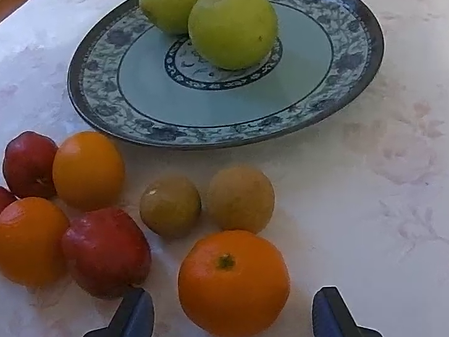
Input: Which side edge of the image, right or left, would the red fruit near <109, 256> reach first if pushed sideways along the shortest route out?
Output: Left
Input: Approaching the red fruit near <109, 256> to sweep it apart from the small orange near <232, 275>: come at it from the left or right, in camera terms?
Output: Right
